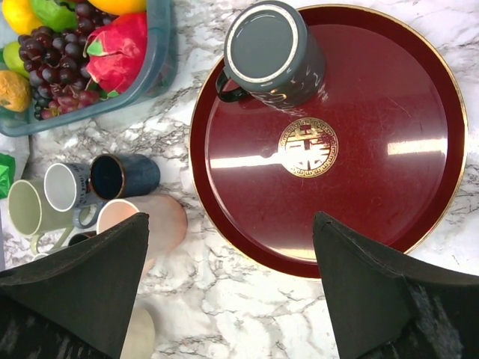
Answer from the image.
To bring the red plate at pixel (x=376, y=160) to the cream mug at pixel (x=167, y=224), should the robot move it toward the left or the right side of the image? Answer: Left.
From what you can see on screen, is the red plate at pixel (x=376, y=160) up or down from the cream mug at pixel (x=167, y=224)? Answer: Up.
Would the fingertips end up beyond the cream mug at pixel (x=167, y=224) if the gripper moved forward exactly 5 cm? Return a boolean. Answer: False
